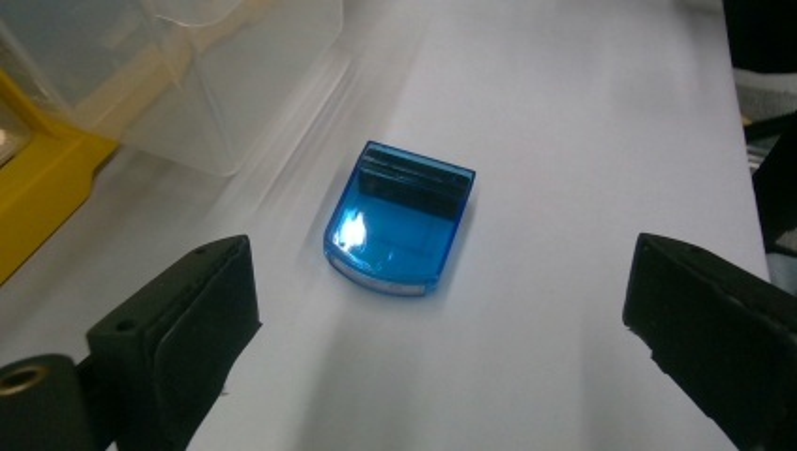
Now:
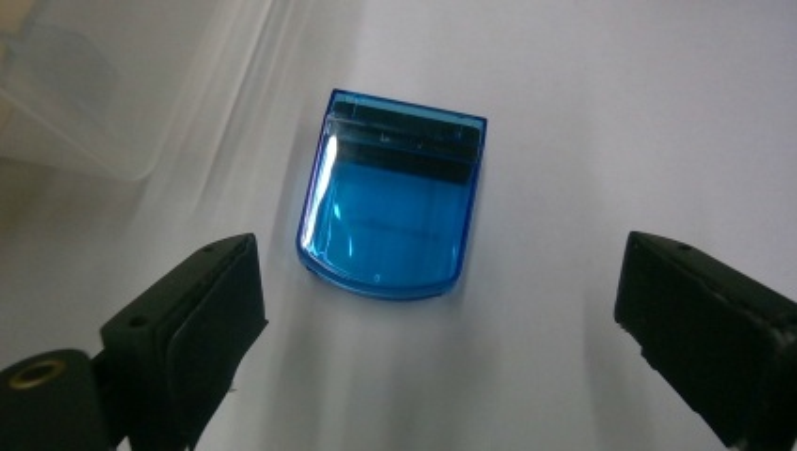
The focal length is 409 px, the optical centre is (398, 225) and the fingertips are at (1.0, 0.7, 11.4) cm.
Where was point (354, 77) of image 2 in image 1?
[385, 140]
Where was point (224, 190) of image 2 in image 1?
[277, 203]
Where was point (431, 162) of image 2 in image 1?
[430, 196]
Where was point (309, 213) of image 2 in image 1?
[336, 220]
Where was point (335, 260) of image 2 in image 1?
[351, 254]
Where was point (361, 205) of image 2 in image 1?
[375, 222]
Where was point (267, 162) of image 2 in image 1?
[311, 189]
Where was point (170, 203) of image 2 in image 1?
[236, 206]
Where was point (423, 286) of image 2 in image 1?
[415, 277]
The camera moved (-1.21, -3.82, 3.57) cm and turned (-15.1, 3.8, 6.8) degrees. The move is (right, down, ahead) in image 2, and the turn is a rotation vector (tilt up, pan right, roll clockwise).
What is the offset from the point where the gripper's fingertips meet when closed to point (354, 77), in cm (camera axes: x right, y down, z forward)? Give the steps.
Match in image 1: (385, 140)
Lens distortion: small
With the camera's turn undone = (385, 140) rotated by (15.1, -3.8, -6.8) degrees = (337, 22)
Disparity in y = 22 - 77 = -55 px
Pixels from centre = 22 - 225 = -203 px
Depth = (focal length * move down - pixels from centre * move ahead) / disparity = (409 * (-3.82) - (-203) * 3.57) / (-55) = (-1562.38 - (-724.71)) / (-55) = -837.67 / (-55) = 15.2 cm
Right of the camera = (x - centre x) * depth / focal length = (354 - 398) * 15.2 / 409 = -1.6 cm
Down from the camera = (y - centre y) * depth / focal length = (77 - 225) * 15.2 / 409 = -5.5 cm
From the fingertips = (right, down, depth) - fingertips = (-1.6, -5.5, 15.2) - (1.0, 0.7, 11.4) = (-2.6, -6.2, 3.8) cm
Would the fingertips close on that exact spot? no
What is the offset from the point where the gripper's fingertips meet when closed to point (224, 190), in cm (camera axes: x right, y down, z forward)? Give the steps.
Match in image 1: (277, 203)
Lens distortion: small
With the camera's turn undone = (277, 203) rotated by (15.1, -3.8, -6.8) degrees = (232, 107)
Disparity in y = 107 - 190 = -83 px
Pixels from centre = 107 - 225 = -118 px
Depth = (focal length * move down - pixels from centre * move ahead) / disparity = (409 * (-3.82) - (-118) * 3.57) / (-83) = (-1562.38 - (-421.26)) / (-83) = -1141.12 / (-83) = 13.7 cm
Right of the camera = (x - centre x) * depth / focal length = (224 - 398) * 13.7 / 409 = -5.8 cm
Down from the camera = (y - centre y) * depth / focal length = (190 - 225) * 13.7 / 409 = -1.2 cm
From the fingertips = (right, down, depth) - fingertips = (-5.8, -1.2, 13.7) - (1.0, 0.7, 11.4) = (-6.8, -1.9, 2.3) cm
Would the fingertips close on that exact spot? no
